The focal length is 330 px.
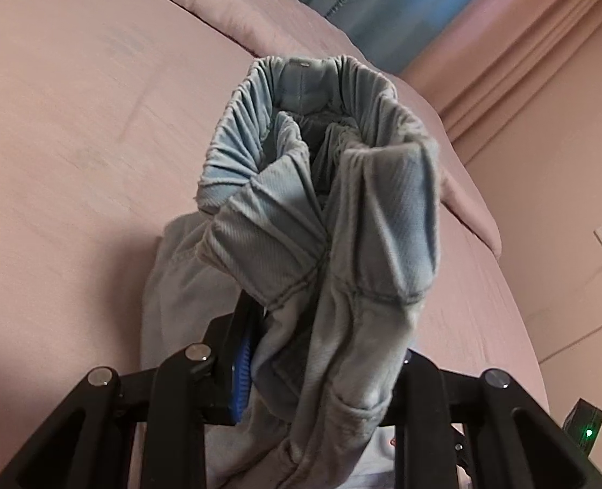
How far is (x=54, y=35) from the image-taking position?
25.6 cm

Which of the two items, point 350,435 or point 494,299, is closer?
point 350,435

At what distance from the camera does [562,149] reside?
1.11 metres

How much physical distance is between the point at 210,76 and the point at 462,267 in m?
0.67

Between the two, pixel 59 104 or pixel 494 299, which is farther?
pixel 494 299

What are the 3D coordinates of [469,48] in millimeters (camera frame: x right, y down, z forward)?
(823, -923, 1238)

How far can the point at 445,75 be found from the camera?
53.17 inches

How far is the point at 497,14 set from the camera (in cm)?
109.3

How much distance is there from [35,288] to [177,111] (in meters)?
0.27

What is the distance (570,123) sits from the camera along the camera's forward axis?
3.581 feet

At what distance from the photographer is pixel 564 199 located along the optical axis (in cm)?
105.3

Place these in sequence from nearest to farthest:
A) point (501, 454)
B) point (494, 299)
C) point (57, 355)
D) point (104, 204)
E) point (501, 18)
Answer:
point (501, 454)
point (57, 355)
point (104, 204)
point (494, 299)
point (501, 18)

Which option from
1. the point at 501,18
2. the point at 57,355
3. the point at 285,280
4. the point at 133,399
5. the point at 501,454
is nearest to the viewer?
the point at 501,454

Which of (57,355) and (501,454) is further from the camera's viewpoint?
(57,355)

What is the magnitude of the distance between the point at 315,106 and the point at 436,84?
5.298 feet

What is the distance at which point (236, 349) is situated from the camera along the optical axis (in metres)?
0.08

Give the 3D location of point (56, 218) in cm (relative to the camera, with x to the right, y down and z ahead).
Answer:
(-17.2, -1.3, 18.6)

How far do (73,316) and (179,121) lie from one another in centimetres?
25.8

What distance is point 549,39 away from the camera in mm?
1083

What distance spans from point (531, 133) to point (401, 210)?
1.75 meters

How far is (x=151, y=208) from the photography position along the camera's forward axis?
254 mm

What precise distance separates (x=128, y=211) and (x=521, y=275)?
54.37 inches

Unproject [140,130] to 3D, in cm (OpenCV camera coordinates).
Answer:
(-16.2, -11.1, 29.1)
